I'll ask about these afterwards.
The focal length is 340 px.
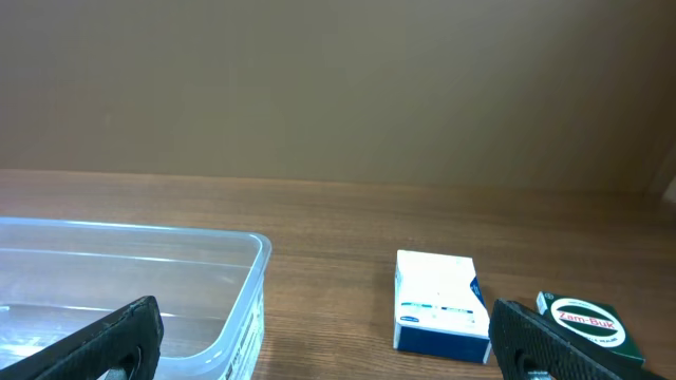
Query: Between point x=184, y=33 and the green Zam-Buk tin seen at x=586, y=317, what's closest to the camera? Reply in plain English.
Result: The green Zam-Buk tin seen at x=586, y=317 is closer to the camera.
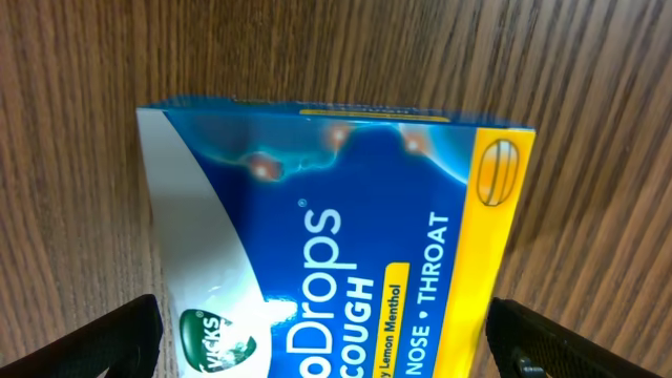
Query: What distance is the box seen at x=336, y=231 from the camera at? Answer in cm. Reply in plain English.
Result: It's 7.6 cm away.
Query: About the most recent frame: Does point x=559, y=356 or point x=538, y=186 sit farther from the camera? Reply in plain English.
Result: Farther: point x=538, y=186
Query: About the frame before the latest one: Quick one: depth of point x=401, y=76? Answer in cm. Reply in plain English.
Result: About 54.1 cm.
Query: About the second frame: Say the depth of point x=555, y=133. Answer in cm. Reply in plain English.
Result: Maybe 9.4 cm.
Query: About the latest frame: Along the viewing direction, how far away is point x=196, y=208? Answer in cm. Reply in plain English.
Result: Around 7.4 cm.
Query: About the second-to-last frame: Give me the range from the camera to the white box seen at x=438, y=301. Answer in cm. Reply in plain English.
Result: It's roughly 30.4 cm from the lens.
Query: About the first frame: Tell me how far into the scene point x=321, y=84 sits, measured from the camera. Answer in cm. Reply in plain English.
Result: 55.5 cm from the camera.
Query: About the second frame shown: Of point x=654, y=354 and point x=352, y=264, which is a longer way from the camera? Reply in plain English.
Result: Point x=654, y=354 is further.
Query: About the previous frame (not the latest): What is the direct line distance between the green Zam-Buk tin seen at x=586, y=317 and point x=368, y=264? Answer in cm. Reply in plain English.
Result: 21.8 cm
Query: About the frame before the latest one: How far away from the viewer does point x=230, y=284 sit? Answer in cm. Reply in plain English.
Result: Roughly 30.5 cm from the viewpoint.
